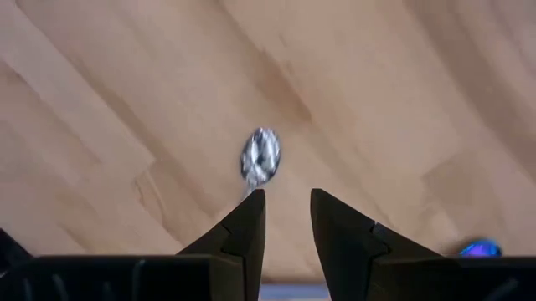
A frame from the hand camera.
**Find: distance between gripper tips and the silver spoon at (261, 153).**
14.3 cm

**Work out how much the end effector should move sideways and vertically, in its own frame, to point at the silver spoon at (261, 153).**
left by 1.4 cm and down by 3.3 cm

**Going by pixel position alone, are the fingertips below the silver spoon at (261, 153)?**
yes

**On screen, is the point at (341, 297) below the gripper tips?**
yes

